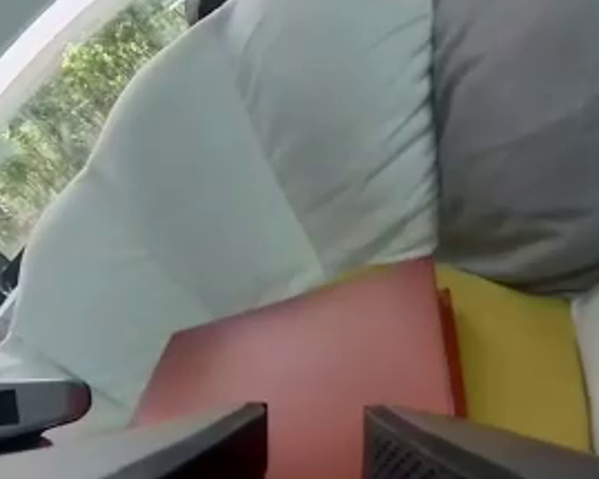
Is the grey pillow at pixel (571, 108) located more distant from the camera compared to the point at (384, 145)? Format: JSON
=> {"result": false}
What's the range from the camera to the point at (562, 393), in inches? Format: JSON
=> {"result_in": 5.5}
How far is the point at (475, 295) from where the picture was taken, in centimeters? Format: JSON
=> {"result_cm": 22.3}
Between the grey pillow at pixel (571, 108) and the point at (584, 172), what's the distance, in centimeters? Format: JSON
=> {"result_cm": 3.8}
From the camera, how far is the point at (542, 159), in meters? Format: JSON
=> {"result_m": 0.172}
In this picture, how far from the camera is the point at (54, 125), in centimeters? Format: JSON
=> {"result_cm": 81.9}
